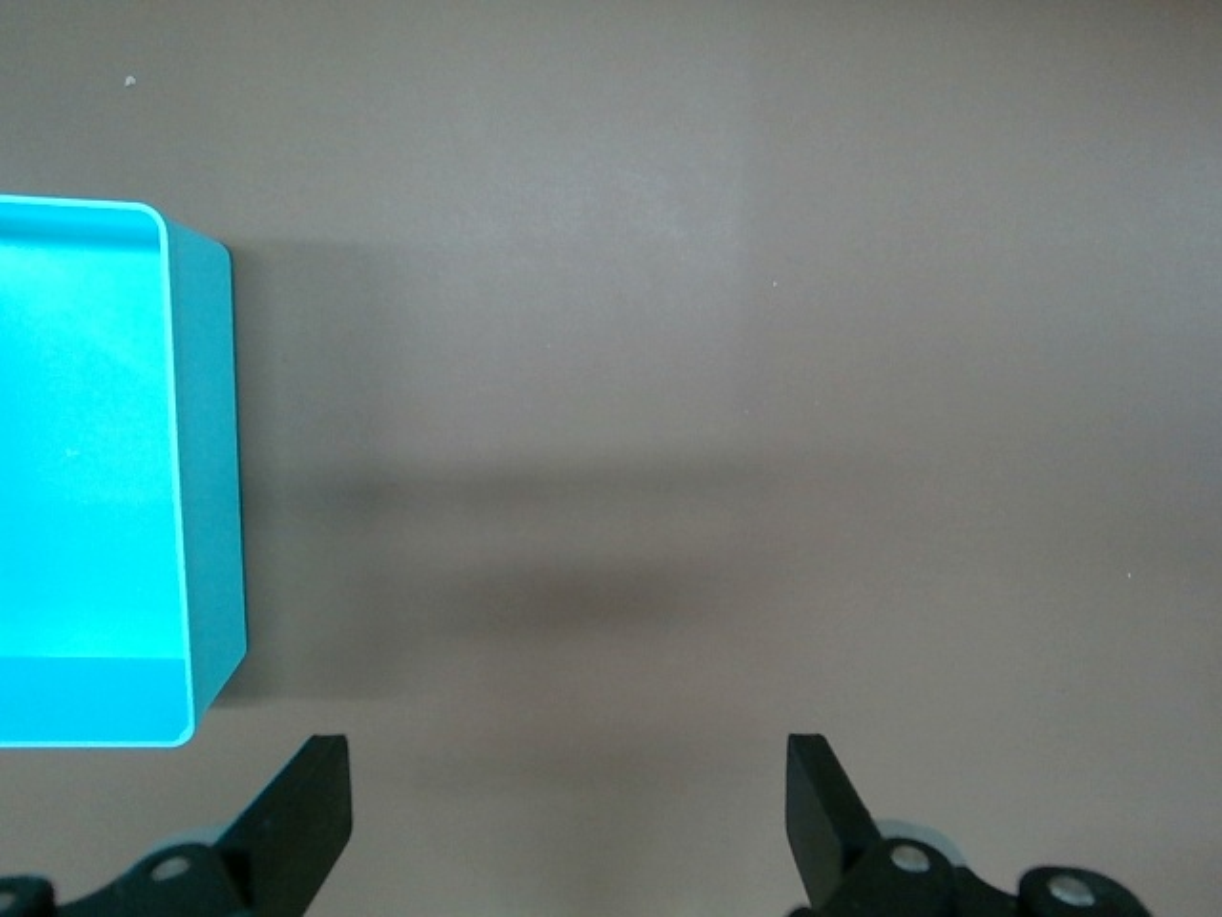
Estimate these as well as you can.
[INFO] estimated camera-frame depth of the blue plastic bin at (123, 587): 53.9 cm
